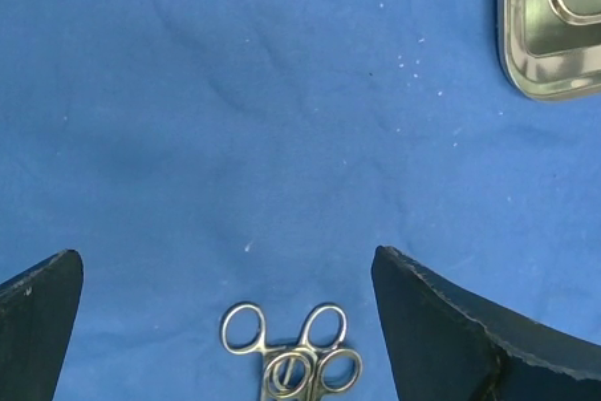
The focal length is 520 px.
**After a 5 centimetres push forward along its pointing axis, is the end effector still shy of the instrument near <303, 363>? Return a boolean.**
False

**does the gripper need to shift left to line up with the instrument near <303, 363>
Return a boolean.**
False

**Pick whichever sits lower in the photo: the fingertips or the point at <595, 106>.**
The fingertips

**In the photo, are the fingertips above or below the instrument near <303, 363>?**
Above

